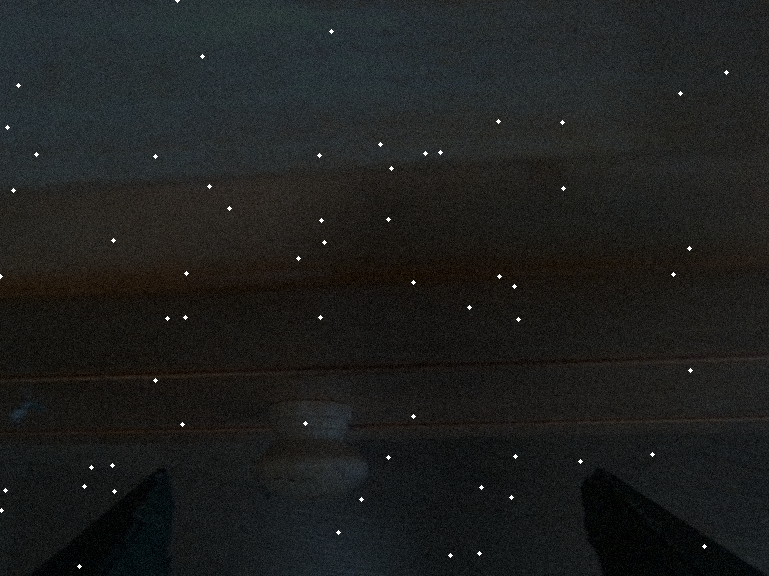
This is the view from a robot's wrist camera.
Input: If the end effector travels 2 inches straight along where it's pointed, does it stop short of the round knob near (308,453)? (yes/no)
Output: no
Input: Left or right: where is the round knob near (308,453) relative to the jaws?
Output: left
